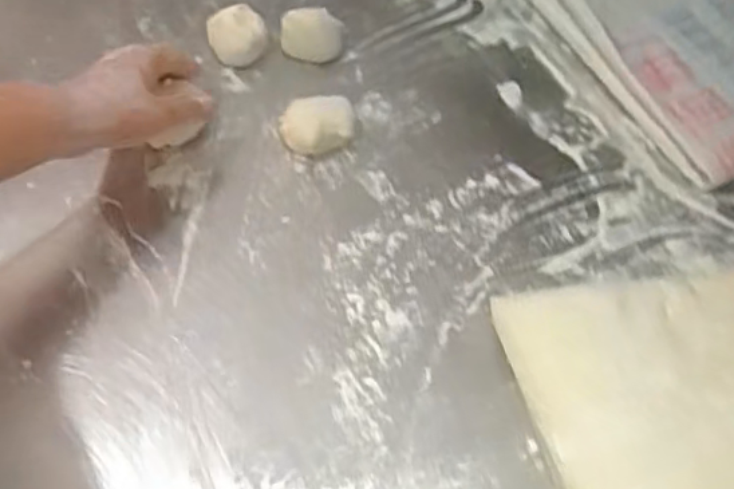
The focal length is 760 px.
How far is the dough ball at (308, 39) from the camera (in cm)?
63.2
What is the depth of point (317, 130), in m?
0.563
